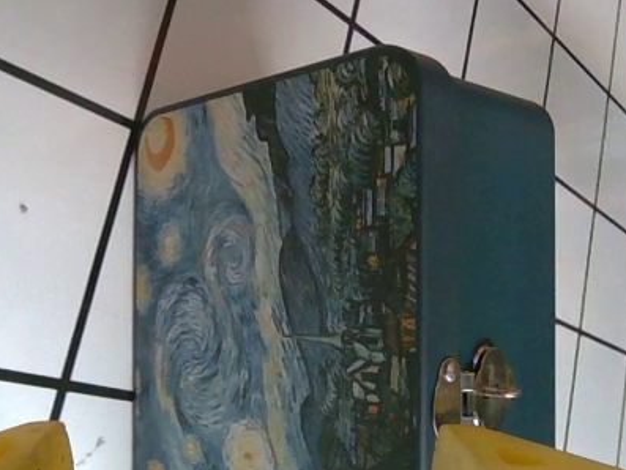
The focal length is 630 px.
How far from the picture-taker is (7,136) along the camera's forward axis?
0.200 m

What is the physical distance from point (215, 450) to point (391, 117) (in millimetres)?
119

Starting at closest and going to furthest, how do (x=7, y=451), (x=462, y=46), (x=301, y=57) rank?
(x=7, y=451) → (x=301, y=57) → (x=462, y=46)

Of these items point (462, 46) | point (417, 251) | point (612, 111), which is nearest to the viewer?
point (417, 251)

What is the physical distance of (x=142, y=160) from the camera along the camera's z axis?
0.757 ft

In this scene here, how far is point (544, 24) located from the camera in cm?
46.8

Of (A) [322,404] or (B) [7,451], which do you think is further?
(A) [322,404]

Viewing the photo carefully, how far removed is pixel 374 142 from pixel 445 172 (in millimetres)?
18

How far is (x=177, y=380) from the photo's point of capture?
213 mm

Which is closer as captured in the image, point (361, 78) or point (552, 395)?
point (361, 78)

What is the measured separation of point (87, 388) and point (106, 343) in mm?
18

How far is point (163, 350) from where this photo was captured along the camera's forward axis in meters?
0.220

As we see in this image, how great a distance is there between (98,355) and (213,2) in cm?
15.3

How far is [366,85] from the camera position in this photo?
0.157 m

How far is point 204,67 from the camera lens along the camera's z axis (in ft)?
0.844

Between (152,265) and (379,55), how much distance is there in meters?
0.117

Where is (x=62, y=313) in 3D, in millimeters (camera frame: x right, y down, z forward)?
(-89, 28, 214)

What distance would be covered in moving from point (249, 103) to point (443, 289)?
3.20 inches

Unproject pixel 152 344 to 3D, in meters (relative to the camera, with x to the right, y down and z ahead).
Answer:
(-0.059, 0.040, 0.225)

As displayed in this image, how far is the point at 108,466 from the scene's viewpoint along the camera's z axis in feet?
0.740

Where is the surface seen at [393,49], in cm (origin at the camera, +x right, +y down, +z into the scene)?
(1.9, -4.5, 15.3)

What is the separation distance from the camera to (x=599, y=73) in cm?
53.3

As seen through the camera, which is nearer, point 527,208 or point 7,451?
point 7,451
